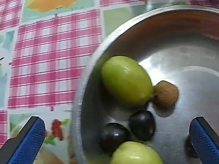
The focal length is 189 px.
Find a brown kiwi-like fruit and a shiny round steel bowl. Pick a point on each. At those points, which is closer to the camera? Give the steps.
Brown kiwi-like fruit: pixel (165, 94), depth ~ 16.3 cm
Shiny round steel bowl: pixel (208, 27), depth ~ 19.3 cm
Depths: 16.3 < 19.3
Answer: brown kiwi-like fruit
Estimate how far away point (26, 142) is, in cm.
8.5
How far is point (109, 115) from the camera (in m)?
0.179
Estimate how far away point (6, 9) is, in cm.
26.5
